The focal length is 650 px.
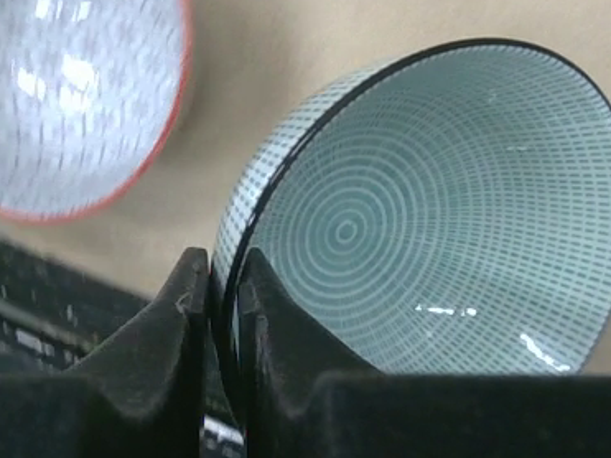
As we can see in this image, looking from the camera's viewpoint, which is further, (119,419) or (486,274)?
(486,274)

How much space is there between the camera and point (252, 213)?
0.410ft

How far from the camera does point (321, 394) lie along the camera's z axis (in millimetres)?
35

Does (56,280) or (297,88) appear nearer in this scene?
(297,88)

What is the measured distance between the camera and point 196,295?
0.112 meters

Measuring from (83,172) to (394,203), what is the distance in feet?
0.372

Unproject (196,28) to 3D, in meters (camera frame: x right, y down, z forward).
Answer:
(-0.042, -0.077, 0.241)

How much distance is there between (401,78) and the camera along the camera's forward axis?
0.506 ft

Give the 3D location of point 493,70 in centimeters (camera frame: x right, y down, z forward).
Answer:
(4.4, -3.8, 15.6)

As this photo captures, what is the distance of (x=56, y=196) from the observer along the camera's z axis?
8.29 inches

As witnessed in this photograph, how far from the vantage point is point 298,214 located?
0.553 feet

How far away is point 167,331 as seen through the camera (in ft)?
0.308

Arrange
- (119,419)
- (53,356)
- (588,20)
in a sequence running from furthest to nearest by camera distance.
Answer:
(53,356) → (588,20) → (119,419)

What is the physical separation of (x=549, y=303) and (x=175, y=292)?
0.375 ft

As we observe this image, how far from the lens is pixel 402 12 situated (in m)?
0.222

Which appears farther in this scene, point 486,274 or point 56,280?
point 56,280

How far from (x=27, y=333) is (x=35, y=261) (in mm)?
33

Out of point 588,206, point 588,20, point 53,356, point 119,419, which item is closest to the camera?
point 119,419

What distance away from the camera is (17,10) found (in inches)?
9.01

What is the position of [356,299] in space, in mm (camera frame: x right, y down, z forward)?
(14, 20, 187)

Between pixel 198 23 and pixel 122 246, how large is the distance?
0.095 meters

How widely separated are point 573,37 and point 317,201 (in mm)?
106

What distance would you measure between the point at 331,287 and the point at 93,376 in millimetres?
111
